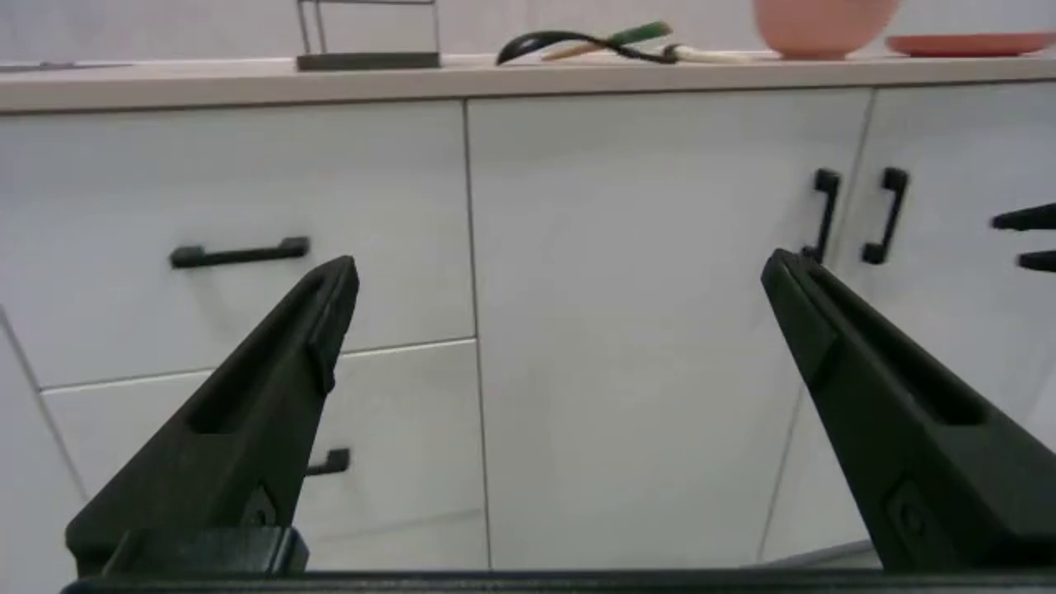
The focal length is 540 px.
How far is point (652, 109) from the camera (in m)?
0.476
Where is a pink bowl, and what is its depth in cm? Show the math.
Pixel: (812, 30)
Edges: (759, 29), (881, 29)
Size in the image = 881 - 759 = 122 px
Physical size ≈ 12.5 cm
Depth = focal length * physical size / size in the image = 540 * 12.5 / 122 = 55.3 cm
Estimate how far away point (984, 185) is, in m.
0.607
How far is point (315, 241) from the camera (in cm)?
46.0
